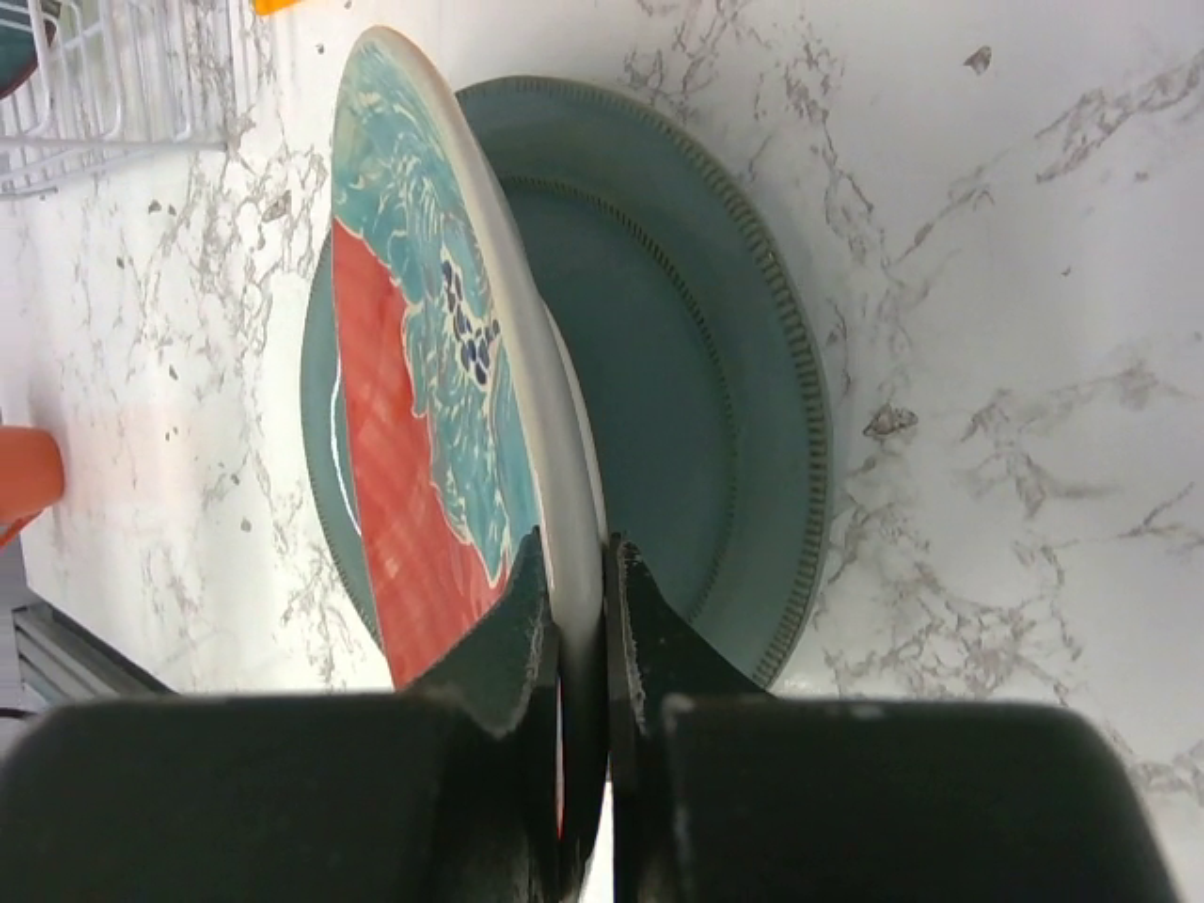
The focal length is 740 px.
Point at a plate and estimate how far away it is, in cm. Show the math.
Position in the image: (663, 281)
Endpoints: (589, 87), (789, 651)
Size in the image = √((789 − 589)² + (651 − 87)²) = 598 px
Physical size ≈ 16.2 cm
Distance = focal length × physical size ÷ size in the image = 740 × 16.2 ÷ 598 = 20.0 cm
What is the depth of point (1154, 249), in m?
0.145
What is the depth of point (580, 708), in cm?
9.8
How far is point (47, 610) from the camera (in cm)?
65.3
